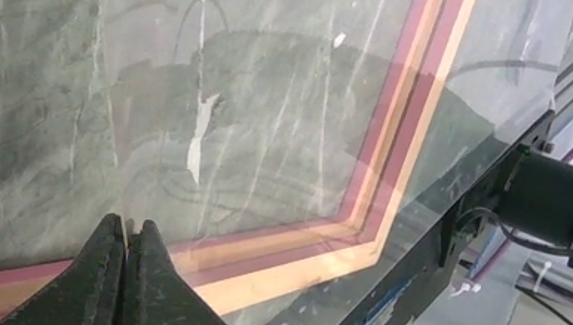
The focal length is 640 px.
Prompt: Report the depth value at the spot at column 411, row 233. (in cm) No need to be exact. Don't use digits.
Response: Forty-three centimetres.

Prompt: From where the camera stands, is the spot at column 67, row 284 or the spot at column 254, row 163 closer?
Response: The spot at column 67, row 284.

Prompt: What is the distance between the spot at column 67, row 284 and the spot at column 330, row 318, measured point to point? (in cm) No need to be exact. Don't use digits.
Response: Twenty-eight centimetres.

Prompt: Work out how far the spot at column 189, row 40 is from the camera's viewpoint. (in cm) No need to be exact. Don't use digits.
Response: Nineteen centimetres.

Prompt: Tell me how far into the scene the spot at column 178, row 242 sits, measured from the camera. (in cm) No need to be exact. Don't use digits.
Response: Twenty-two centimetres.

